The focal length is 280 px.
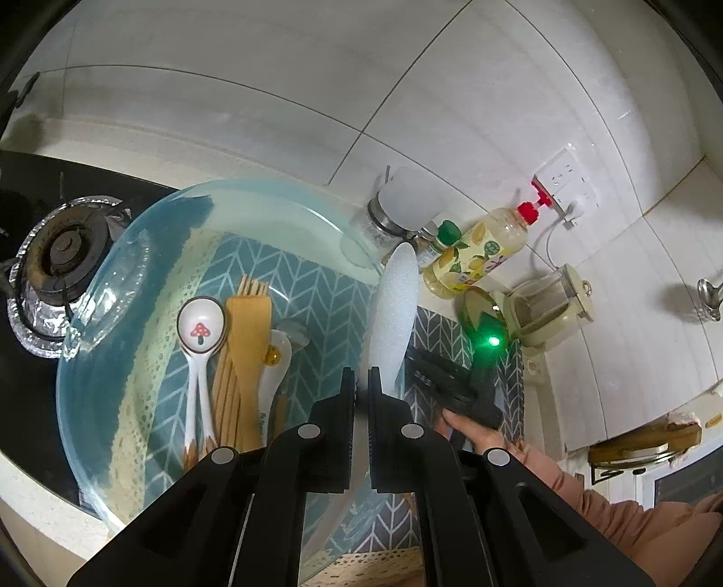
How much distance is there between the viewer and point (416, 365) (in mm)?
276

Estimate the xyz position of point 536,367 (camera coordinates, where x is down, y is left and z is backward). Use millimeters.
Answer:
(136, -396, -533)

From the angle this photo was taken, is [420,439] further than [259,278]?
No

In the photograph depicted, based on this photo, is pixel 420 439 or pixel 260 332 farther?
pixel 260 332

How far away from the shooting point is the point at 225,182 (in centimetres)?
21.9

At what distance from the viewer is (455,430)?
0.277 metres

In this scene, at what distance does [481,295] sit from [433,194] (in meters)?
0.278

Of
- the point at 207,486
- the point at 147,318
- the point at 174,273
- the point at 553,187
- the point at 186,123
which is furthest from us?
the point at 553,187

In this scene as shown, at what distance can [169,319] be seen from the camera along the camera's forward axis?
23.6cm

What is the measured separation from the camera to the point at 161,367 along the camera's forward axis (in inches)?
8.42

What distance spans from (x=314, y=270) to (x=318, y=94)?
247mm

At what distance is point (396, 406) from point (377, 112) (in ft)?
1.220

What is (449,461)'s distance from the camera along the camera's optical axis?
6.4 cm

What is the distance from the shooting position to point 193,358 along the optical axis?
22.2 cm

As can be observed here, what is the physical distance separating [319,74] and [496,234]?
0.345 metres

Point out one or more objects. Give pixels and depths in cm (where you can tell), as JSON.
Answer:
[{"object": "wooden spatula", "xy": [249, 343], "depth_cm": 25.7}, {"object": "white rice paddle", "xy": [393, 307]}, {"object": "mushroom-painted spoon", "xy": [201, 328], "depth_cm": 23.1}, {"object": "bowl", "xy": [113, 407]}]

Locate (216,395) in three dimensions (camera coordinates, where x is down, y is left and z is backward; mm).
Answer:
(83, 136, -226)

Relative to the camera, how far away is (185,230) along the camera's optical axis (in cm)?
27.7
